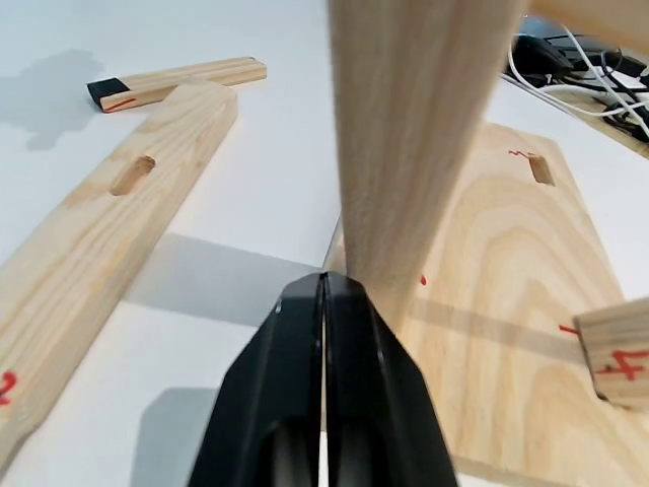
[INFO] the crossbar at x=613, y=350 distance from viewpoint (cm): 12.5
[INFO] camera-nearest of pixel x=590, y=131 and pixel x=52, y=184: pixel x=52, y=184
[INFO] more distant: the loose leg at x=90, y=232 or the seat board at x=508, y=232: seat board
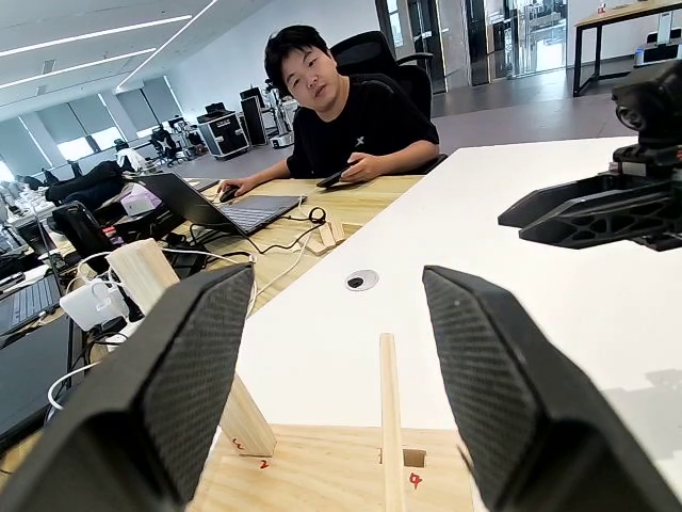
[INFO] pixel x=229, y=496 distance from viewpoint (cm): 25.4
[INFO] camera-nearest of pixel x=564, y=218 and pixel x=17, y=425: pixel x=564, y=218
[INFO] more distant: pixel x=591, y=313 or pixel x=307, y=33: pixel x=307, y=33
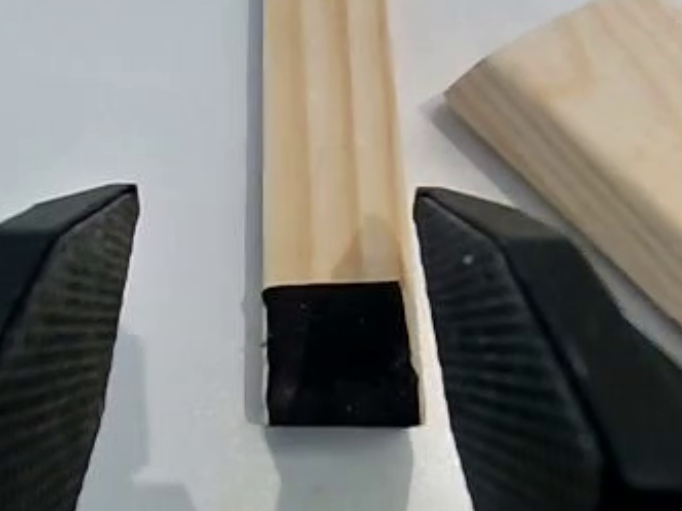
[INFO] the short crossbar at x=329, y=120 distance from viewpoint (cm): 12.6
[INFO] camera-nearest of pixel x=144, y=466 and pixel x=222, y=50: pixel x=144, y=466
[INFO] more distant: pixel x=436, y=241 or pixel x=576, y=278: pixel x=436, y=241
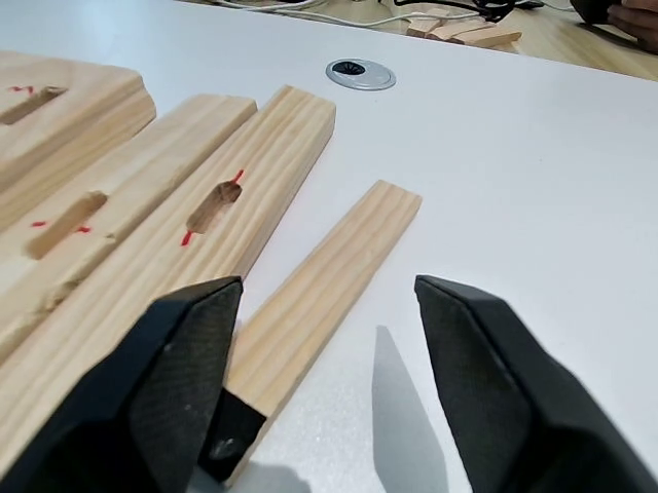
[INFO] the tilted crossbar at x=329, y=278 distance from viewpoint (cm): 12.7
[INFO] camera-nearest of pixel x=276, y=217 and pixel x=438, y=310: pixel x=438, y=310
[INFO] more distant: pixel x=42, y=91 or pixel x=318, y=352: pixel x=42, y=91
